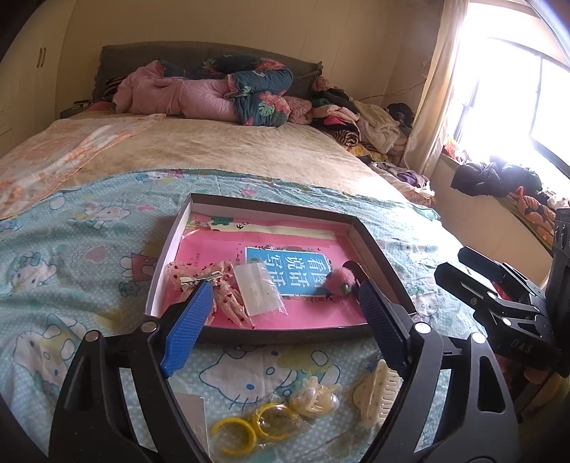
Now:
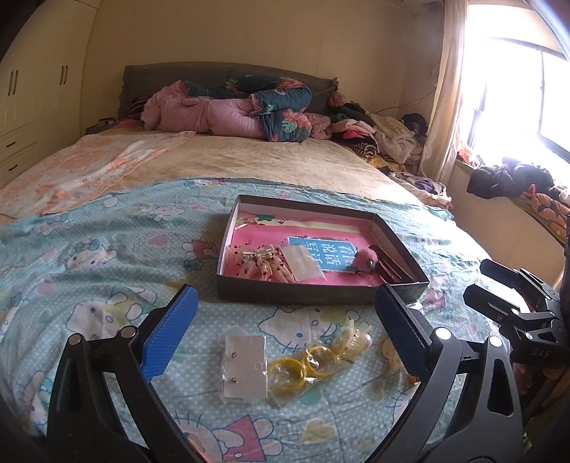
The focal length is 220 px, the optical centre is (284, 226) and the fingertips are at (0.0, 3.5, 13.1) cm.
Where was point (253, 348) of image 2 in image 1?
[191, 409]
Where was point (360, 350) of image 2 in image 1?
[324, 413]
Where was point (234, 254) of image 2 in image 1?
[173, 278]
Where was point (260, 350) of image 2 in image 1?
[199, 414]
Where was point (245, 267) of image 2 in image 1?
[183, 297]
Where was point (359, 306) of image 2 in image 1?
[329, 343]
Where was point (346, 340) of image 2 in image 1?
[307, 403]
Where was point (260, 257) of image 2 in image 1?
[203, 284]
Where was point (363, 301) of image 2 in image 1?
[334, 338]
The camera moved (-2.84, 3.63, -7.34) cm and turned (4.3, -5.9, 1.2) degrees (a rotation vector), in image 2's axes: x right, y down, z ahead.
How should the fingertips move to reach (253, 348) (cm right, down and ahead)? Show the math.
In image 1: (191, 409)
Lens distortion: too large to triangulate
Depth ≈ 18.3 cm
Right of the camera ≈ -2.9 cm
Down from the camera ≈ 11.4 cm
From the fingertips = (right, down, depth) − fingertips = (-2.9, 11.4, 18.3) − (0.0, 3.5, 13.1) = (-2.9, 7.9, 5.2) cm
If I closed now, would that point be between the fingertips? no
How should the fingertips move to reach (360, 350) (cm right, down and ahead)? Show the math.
In image 1: (324, 413)
Lens distortion: too large to triangulate
Depth ≈ 18.5 cm
Right of the camera ≈ 7.6 cm
Down from the camera ≈ 12.4 cm
From the fingertips = (right, down, depth) − fingertips = (7.6, 12.4, 18.5) − (0.0, 3.5, 13.1) = (7.6, 8.9, 5.4) cm
If I closed now, would that point be between the fingertips? no
